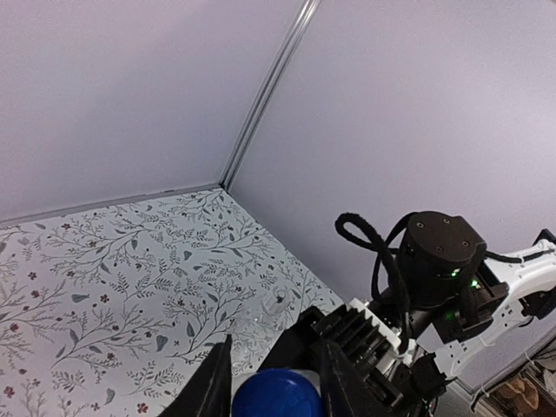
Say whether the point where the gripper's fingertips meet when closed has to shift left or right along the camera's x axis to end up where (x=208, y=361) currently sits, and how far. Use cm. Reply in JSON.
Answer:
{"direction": "left", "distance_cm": 2.0}

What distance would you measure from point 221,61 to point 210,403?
2.335 ft

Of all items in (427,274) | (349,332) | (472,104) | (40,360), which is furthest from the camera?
(472,104)

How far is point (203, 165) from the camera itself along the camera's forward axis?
0.853m

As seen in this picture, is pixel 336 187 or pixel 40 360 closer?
pixel 40 360

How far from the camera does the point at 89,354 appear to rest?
347 mm

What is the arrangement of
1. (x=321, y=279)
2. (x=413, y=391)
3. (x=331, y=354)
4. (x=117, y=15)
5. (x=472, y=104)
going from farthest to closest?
(x=321, y=279)
(x=472, y=104)
(x=413, y=391)
(x=117, y=15)
(x=331, y=354)

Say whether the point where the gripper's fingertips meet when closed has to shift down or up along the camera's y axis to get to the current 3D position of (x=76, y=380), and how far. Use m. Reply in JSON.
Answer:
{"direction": "down", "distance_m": 0.198}

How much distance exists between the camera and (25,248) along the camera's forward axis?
415 millimetres

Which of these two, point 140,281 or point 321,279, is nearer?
point 140,281

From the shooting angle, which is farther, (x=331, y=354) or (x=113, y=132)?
(x=113, y=132)

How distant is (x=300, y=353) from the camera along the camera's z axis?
0.186m

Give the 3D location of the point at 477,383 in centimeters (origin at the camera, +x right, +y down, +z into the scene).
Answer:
(56.2, 49.7, 58.5)

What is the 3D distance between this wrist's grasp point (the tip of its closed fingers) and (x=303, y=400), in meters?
0.020

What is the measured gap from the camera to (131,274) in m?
0.512

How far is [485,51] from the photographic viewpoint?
488mm

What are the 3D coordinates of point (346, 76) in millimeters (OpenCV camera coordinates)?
(182, -327, 698)

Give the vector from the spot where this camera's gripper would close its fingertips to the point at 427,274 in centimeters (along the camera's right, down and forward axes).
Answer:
(10.6, -0.3, 9.0)

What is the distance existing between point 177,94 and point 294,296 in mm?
537

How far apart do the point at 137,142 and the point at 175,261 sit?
0.924 ft

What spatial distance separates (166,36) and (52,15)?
0.235 m

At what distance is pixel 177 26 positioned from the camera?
1.637 feet

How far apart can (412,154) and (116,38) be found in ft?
2.185

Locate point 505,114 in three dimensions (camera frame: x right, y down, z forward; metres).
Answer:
(0.503, -0.197, 0.492)

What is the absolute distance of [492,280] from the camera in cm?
24.4

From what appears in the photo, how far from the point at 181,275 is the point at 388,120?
0.584 meters

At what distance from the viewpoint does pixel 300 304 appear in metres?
0.652
